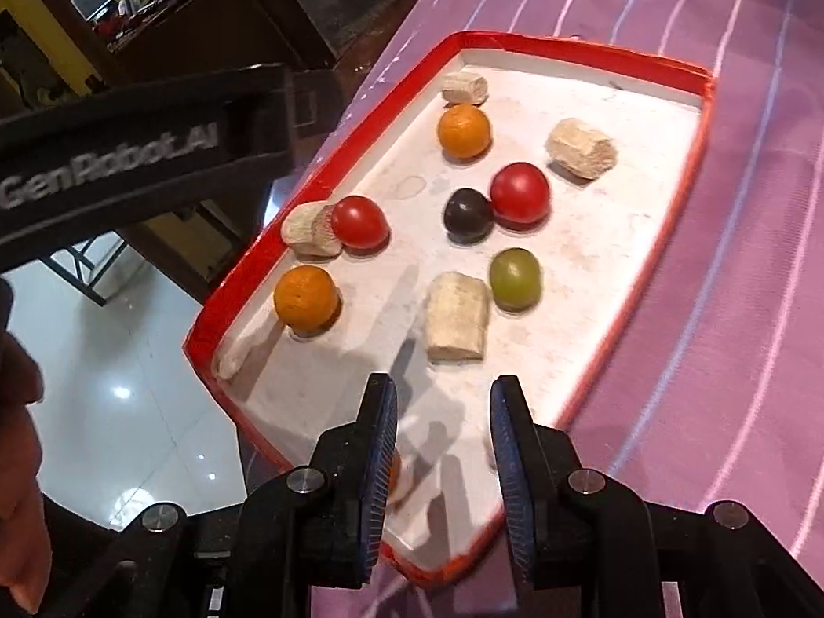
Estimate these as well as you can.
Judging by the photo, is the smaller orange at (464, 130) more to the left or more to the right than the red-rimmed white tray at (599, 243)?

left

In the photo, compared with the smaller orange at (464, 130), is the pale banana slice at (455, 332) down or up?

down

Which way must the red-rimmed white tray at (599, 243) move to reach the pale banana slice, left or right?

left

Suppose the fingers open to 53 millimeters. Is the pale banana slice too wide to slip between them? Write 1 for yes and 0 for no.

0

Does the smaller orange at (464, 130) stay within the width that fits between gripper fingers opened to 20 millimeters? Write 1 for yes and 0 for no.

0

